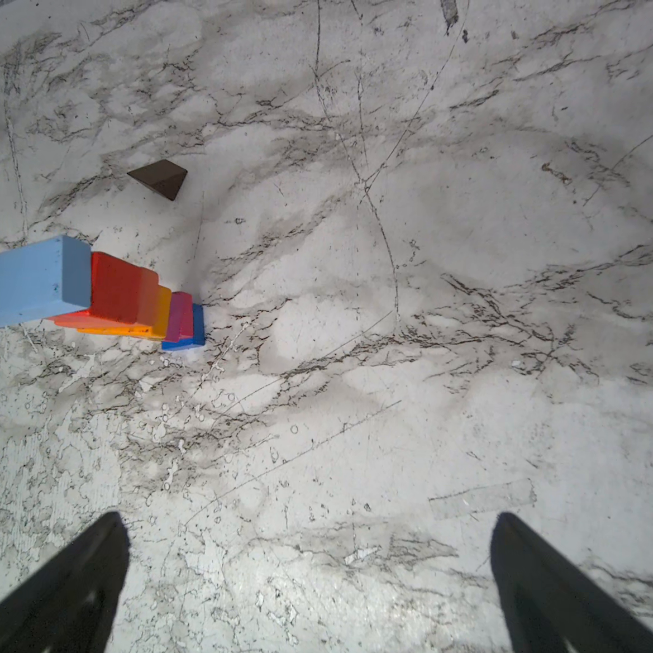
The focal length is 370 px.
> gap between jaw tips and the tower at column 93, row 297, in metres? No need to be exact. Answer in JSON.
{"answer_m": 0.14}
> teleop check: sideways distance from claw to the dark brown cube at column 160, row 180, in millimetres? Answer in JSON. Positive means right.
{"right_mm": -117}
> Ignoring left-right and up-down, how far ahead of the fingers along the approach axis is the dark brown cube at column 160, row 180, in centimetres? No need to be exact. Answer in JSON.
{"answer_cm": 25}
